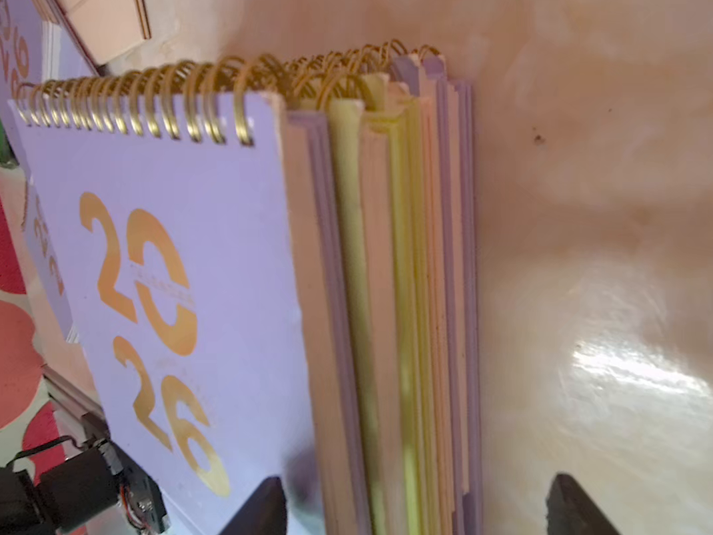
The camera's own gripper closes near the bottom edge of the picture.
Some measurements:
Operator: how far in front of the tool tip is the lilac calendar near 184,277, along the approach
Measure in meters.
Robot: 0.027
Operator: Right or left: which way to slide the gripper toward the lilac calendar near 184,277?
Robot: left
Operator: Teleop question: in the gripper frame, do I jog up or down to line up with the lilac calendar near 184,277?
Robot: up
